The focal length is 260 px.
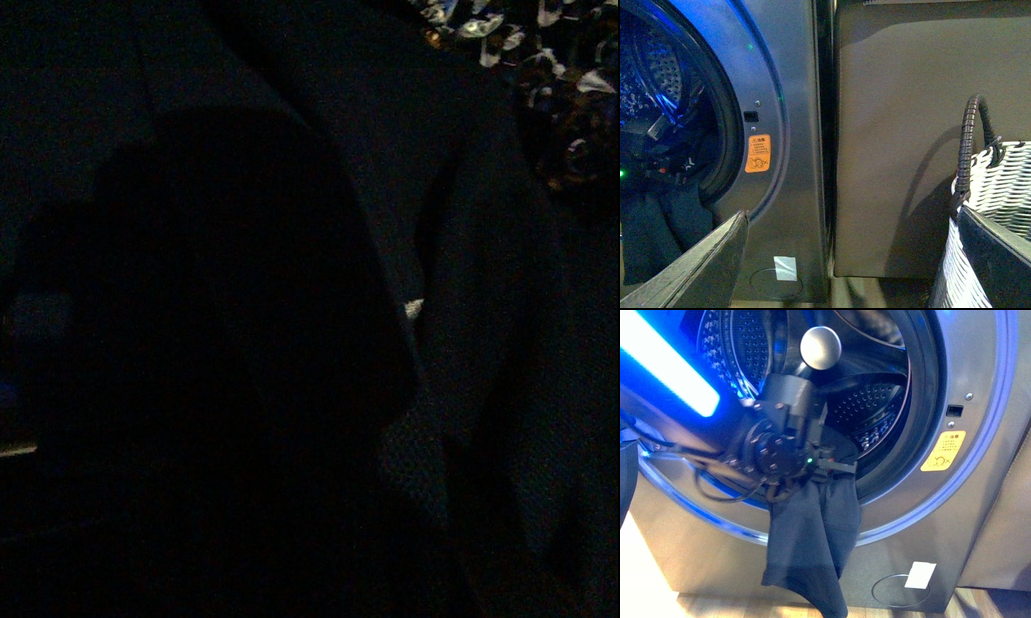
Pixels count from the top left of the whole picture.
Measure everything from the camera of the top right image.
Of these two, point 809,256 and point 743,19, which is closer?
point 743,19

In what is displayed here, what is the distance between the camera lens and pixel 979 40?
259 mm

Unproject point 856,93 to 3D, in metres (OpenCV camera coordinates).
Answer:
(0.036, -0.074, 0.298)

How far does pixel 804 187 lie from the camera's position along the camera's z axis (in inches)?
14.13

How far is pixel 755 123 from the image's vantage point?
316 mm

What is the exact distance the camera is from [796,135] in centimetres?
31.8

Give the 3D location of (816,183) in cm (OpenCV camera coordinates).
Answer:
(-1.2, 3.6, 35.7)

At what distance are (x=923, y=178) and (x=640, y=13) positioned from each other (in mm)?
386

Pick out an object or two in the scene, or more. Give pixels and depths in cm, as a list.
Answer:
- basket [1006, 186]: 32.7 cm

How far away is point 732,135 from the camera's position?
0.34 meters

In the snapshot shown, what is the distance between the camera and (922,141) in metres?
0.32

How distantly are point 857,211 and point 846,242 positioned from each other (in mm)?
77

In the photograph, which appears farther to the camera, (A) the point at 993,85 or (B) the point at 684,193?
(B) the point at 684,193

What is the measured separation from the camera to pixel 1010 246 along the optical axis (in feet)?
0.24

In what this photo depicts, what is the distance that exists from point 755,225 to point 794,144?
0.16m

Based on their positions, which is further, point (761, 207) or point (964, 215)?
point (761, 207)

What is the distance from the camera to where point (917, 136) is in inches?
12.50

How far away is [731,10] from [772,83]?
3.12 inches
